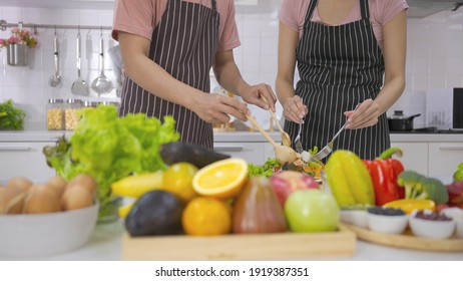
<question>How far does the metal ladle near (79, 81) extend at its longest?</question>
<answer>Roughly 29.5 cm at its longest.</answer>
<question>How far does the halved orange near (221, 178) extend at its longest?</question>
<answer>Roughly 8.2 cm at its longest.</answer>
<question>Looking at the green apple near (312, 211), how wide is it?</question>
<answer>It's about 7.8 cm across.</answer>
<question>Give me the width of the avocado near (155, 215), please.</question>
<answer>Looks like 6.1 cm.</answer>
